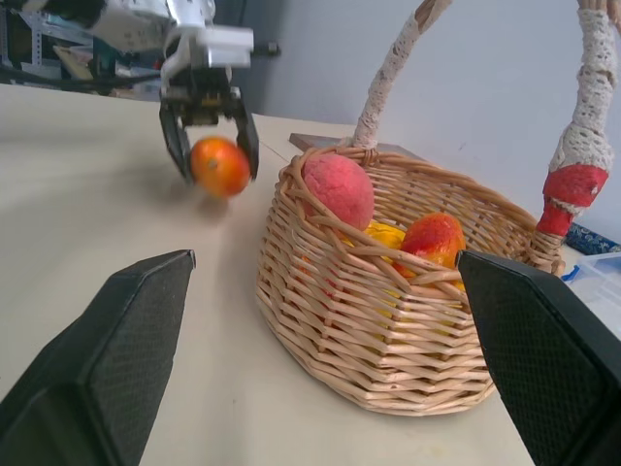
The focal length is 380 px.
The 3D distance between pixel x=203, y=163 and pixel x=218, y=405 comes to 8 inches.
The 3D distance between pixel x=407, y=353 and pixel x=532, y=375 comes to 6 inches.
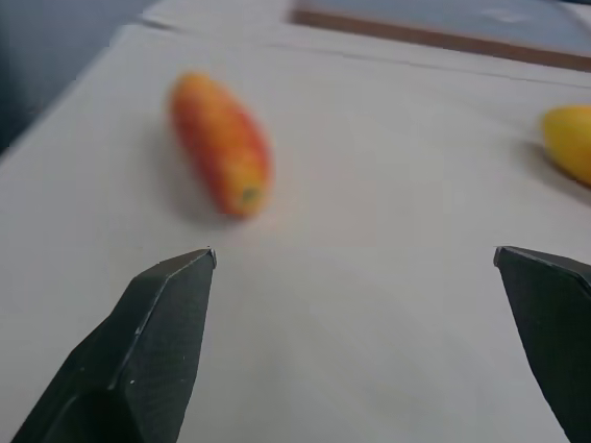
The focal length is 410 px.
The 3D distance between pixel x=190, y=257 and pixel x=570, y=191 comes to 10 inches.
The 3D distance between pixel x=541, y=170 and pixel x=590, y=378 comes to 10 inches.
